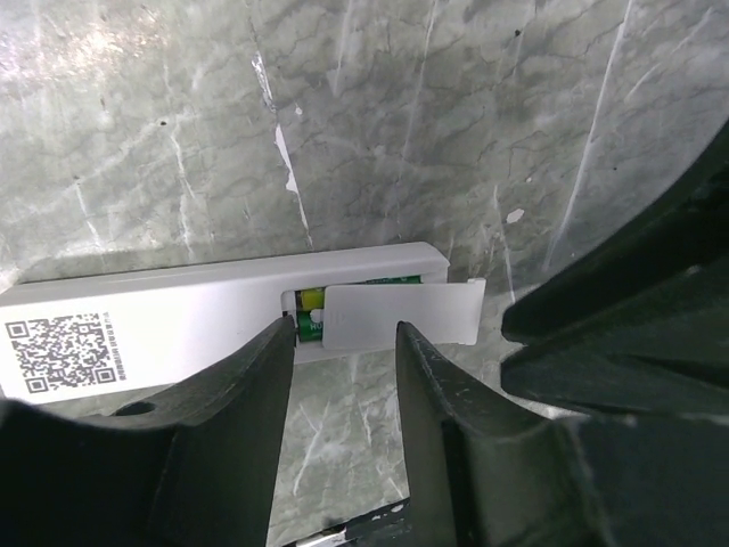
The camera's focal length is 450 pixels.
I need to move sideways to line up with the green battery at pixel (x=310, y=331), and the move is 0.013m to the left.
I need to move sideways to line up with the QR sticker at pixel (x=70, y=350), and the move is 0.084m to the left.
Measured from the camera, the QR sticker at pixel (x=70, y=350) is 0.136m away.
